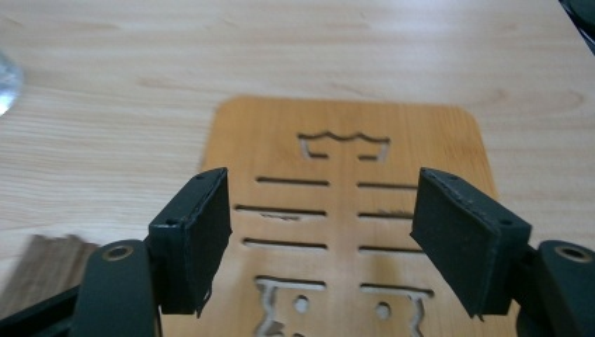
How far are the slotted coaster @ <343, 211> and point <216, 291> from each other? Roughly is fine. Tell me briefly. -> The straight-line distance between the slotted coaster @ <343, 211> and point <216, 291> is 0.06 m.
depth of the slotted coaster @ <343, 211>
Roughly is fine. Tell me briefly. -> Along the camera's viewing axis, the slotted coaster @ <343, 211> is 0.14 m out.
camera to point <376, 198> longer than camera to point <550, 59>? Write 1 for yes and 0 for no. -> 0
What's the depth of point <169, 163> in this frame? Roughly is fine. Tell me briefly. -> From the viewpoint of this photo, point <169, 163> is 0.15 m away.
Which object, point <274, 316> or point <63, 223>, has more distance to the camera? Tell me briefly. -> Of the pair point <274, 316> and point <63, 223>, the one farther out is point <63, 223>.
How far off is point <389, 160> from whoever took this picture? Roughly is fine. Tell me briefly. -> Measured from the camera, point <389, 160> is 0.15 m away.
